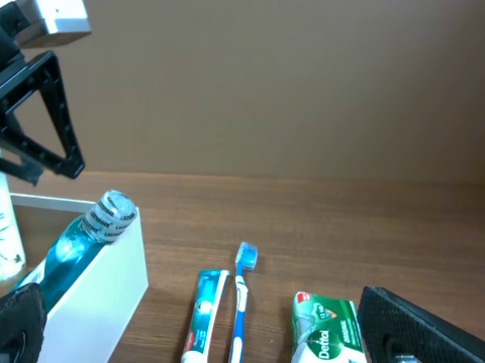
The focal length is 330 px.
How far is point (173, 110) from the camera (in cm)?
58.9
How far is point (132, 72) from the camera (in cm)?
56.4
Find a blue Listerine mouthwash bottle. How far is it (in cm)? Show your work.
Position in the image: (97, 227)
Edge pixels: (62, 234), (91, 260)
Span in the image = √((91 − 62)² + (260 − 234)²) = 39 px
True span ≈ 3.1 cm
Distance from the camera = focal length × true span ÷ span in the image = 330 × 3.1 ÷ 39 = 26.2 cm
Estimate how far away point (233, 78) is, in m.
0.55
